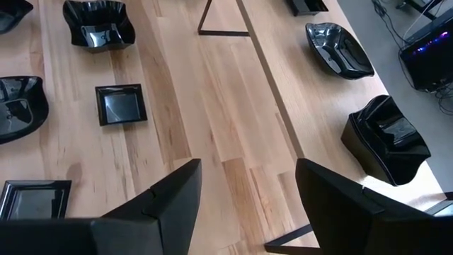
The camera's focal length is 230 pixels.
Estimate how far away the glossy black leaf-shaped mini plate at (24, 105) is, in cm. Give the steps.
True size ≈ 7.6 cm
Edge pixels: (24, 76), (24, 135)
Size in the image = 135 − 76 = 59 px
Distance from the camera = focal length × true size ÷ size in the image = 230 × 7.6 ÷ 59 = 29.6 cm
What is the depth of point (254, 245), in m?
0.340
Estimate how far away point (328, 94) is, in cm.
29.5
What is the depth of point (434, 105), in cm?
235.5
